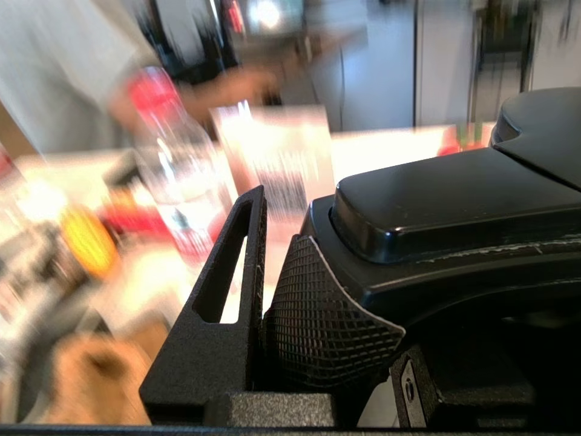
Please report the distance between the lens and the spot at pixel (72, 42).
65.9 centimetres
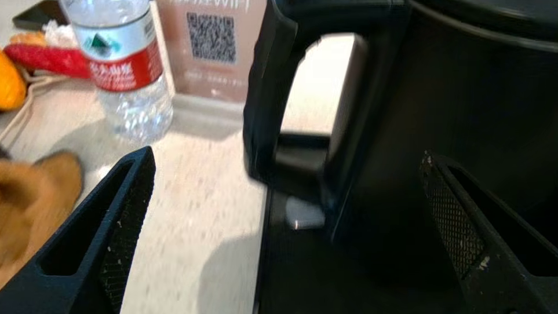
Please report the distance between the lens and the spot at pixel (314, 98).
41.8 centimetres
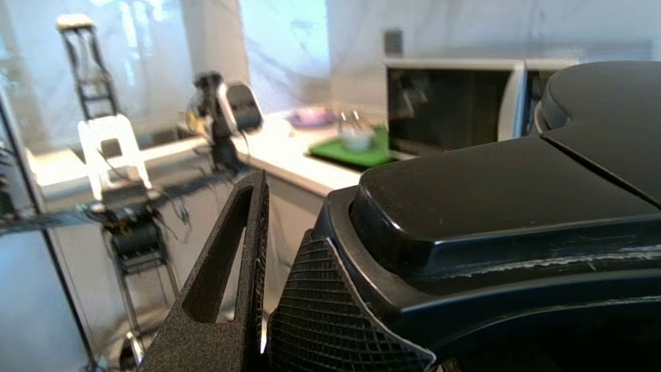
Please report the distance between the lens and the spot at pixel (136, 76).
192.4 centimetres
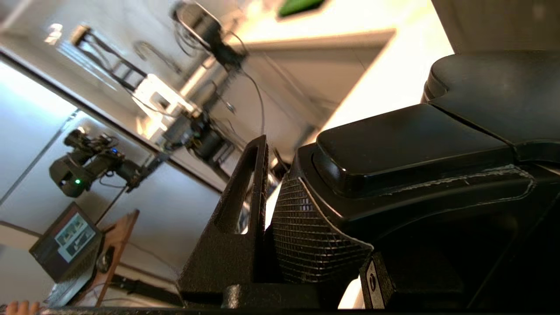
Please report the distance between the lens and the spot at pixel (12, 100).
114.5 centimetres
